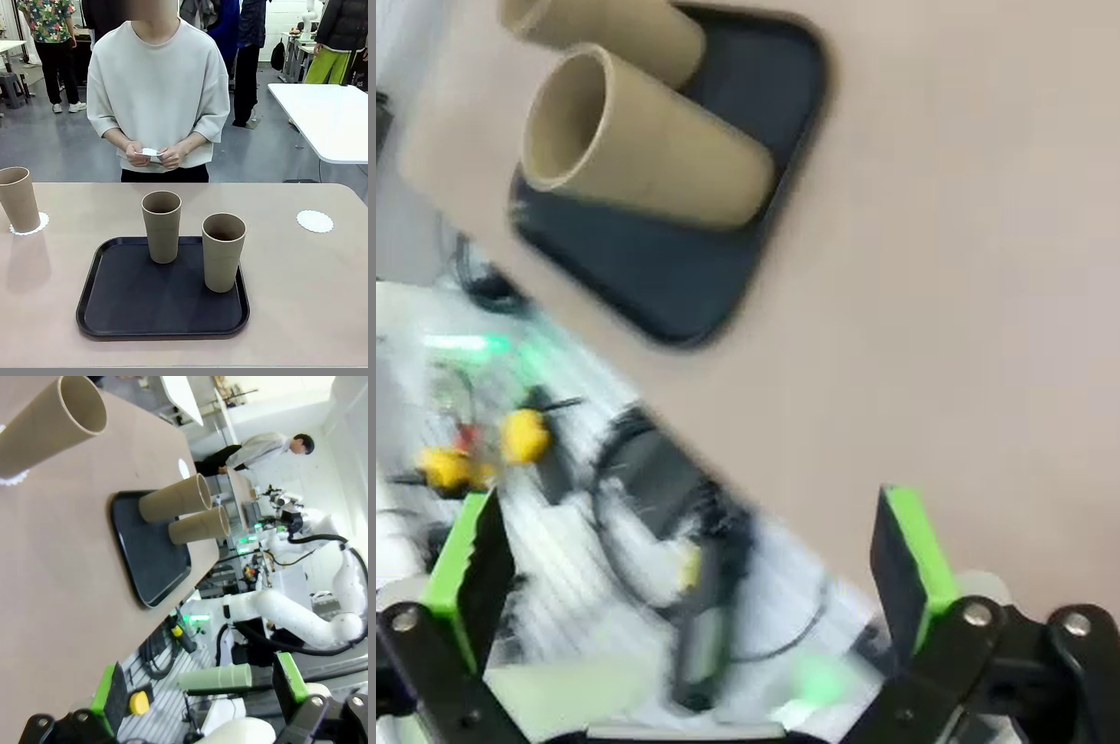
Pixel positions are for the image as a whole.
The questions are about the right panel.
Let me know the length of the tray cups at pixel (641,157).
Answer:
I'd guess 0.17 meters.
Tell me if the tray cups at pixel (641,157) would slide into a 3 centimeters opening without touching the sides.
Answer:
No.
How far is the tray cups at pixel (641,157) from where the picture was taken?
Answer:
Close to 0.37 meters.
